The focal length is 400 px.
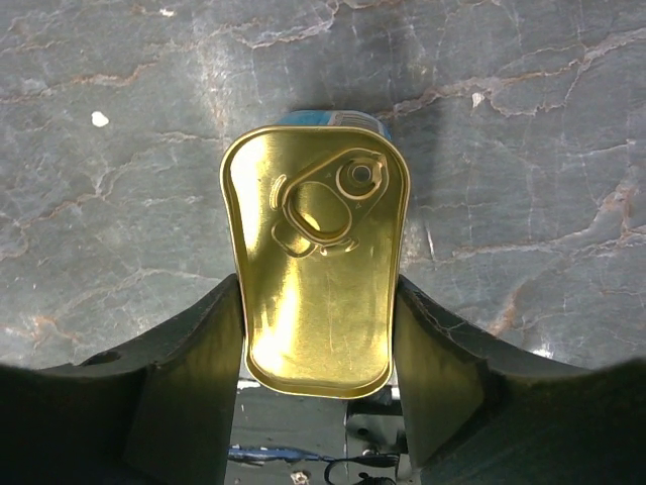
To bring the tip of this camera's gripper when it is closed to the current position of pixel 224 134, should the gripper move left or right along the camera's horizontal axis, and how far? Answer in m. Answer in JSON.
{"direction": "left", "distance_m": 0.040}

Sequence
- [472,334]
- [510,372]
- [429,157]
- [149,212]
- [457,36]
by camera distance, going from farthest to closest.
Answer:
[149,212] > [429,157] > [457,36] > [472,334] > [510,372]

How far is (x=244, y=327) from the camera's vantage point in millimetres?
136

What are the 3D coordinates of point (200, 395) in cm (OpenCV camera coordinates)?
(-2.7, 3.3, 8.6)

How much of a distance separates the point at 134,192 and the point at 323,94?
100 millimetres

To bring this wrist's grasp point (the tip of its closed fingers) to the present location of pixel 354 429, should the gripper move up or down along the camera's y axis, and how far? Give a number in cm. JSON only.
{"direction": "down", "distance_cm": 9.0}

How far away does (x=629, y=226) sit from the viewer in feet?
0.550

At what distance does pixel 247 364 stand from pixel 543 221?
137 millimetres

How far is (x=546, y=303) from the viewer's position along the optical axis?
18.8 centimetres

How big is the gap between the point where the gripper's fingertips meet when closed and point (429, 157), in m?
0.071

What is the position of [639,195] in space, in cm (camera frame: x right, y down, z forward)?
(13.1, -2.0, 16.1)

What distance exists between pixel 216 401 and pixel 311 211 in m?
0.058

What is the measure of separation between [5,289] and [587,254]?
302 millimetres

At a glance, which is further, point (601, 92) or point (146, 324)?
point (146, 324)

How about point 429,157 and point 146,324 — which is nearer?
point 429,157

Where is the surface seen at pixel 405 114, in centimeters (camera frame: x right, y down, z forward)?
(3.3, -5.1, 15.7)

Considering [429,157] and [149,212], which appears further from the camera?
[149,212]

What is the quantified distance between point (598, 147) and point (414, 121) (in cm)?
7.3

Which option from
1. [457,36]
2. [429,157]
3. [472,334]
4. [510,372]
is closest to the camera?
[510,372]

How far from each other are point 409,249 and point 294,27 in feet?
0.342

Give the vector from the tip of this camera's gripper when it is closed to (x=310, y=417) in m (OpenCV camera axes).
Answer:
(-0.006, 0.089, 0.089)

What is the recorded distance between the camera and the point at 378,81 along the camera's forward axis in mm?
153

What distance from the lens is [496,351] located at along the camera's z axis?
3.17 inches

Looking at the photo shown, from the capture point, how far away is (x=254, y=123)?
0.165 m

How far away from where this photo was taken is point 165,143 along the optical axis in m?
0.173

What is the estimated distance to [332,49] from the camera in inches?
5.87

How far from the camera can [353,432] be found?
0.227 meters
